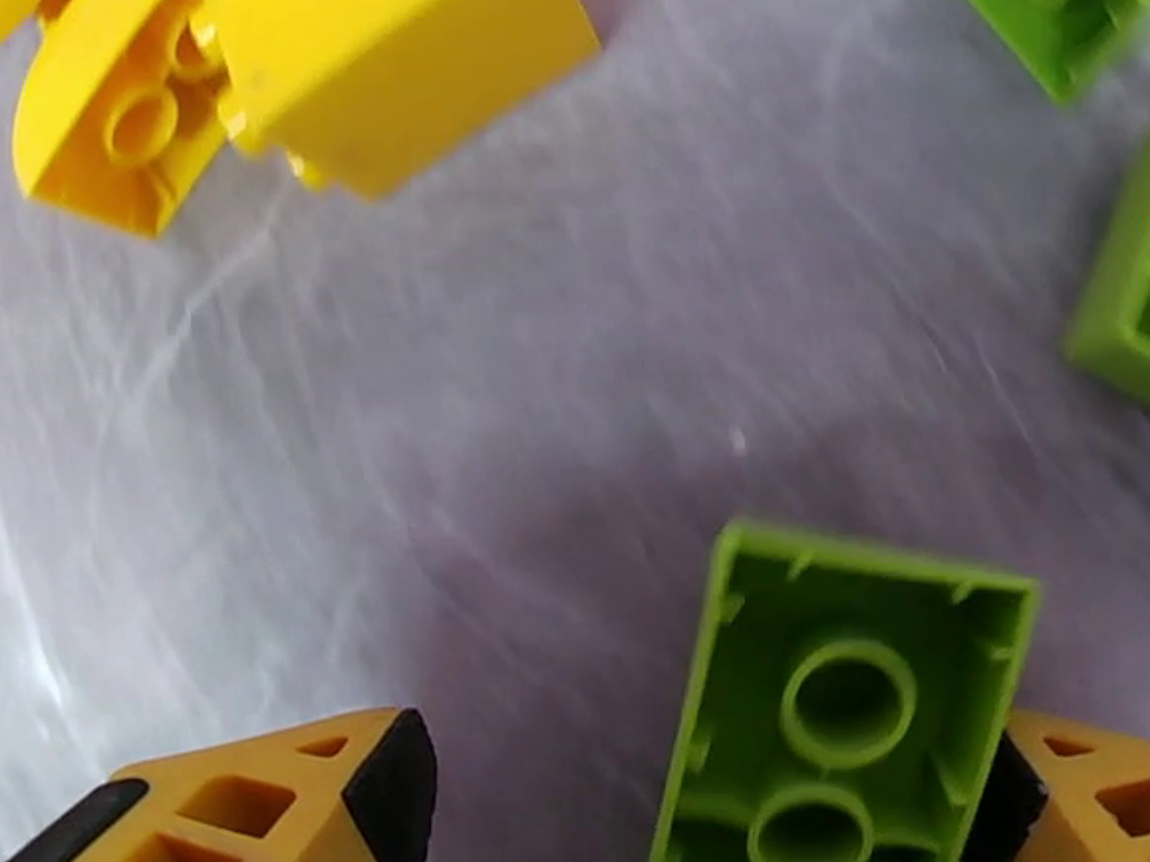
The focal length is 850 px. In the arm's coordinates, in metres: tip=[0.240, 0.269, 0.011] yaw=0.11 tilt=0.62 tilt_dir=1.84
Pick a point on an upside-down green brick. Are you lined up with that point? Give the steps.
Upside-down green brick: at (833, 745)
Where the gripper would land if it went straight down: (704, 759)
Offset right in the picture ~ 0.014 m
Offset up in the picture ~ 0.007 m
Picture right, in the arm's axes = (cos(yaw), sin(yaw)) = (cos(0.11), sin(0.11)) = (0.994, 0.110)
Picture up, in the arm's axes = (-sin(yaw), cos(yaw)) = (-0.110, 0.994)
Move = offset right * picture right + offset up * picture up = 0.014 * (0.994, 0.110) + 0.007 * (-0.110, 0.994) = (0.013, 0.008) m
New position = tip + move = (0.240, 0.269) + (0.013, 0.008) = (0.253, 0.277) m
Length of the move = sqrt(0.013**2 + 0.008**2) = 0.015 m
Lined up (within 0.02 m)? 0.015 < 0.02, so yes
